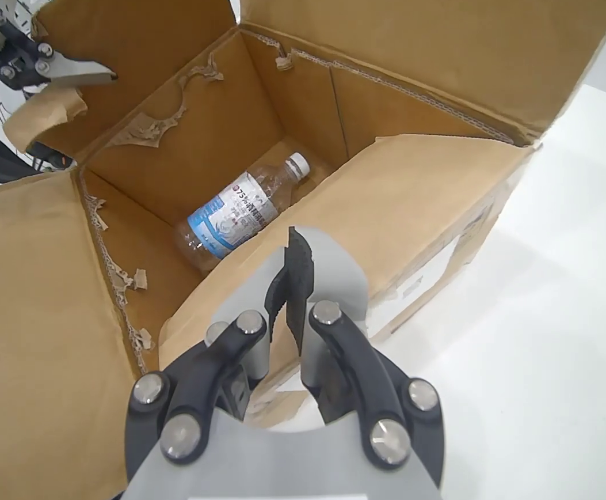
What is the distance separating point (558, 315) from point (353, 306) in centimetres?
24.2

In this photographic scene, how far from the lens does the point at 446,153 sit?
0.527 ft

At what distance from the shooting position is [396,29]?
15.5 centimetres

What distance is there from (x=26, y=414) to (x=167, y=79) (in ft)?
0.919

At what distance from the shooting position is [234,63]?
28.0 centimetres

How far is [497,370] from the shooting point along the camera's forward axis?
0.751 feet

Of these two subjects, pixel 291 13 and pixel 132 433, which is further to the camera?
pixel 291 13

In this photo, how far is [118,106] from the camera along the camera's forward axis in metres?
0.242

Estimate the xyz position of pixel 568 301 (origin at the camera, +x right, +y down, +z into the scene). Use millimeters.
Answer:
(227, 44, 230)

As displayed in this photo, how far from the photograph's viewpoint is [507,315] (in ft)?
0.792

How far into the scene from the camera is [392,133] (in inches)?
8.19

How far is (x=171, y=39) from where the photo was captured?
23.6 centimetres

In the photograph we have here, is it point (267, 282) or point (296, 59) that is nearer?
point (267, 282)

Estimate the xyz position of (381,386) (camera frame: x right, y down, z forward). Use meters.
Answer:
(0.019, 0.033, 0.067)

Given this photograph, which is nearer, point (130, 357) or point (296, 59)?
point (130, 357)

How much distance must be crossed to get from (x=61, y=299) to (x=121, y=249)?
0.062 metres

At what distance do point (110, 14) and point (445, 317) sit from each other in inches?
15.08

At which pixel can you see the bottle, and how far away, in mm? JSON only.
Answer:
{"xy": [239, 212], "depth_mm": 288}
